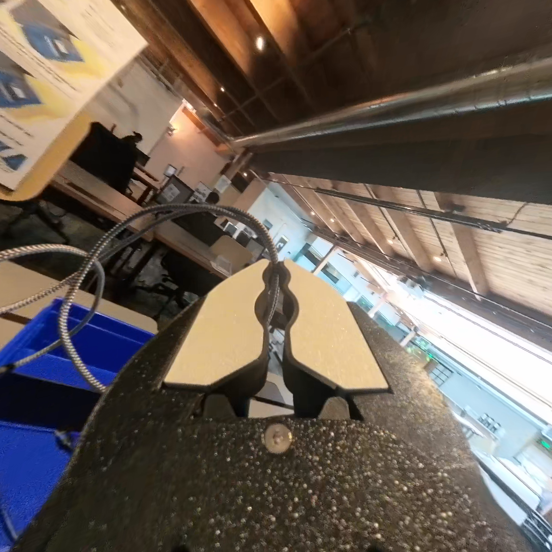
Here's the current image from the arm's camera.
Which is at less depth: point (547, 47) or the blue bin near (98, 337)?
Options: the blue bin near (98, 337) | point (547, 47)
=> the blue bin near (98, 337)
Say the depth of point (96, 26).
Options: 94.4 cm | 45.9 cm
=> 45.9 cm
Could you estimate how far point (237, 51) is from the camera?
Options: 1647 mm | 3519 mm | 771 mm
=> 3519 mm
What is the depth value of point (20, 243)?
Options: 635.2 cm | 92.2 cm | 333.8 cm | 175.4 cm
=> 175.4 cm
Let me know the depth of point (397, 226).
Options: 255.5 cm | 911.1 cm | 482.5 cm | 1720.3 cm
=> 482.5 cm
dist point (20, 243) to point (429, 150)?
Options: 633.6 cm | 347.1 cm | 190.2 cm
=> 347.1 cm
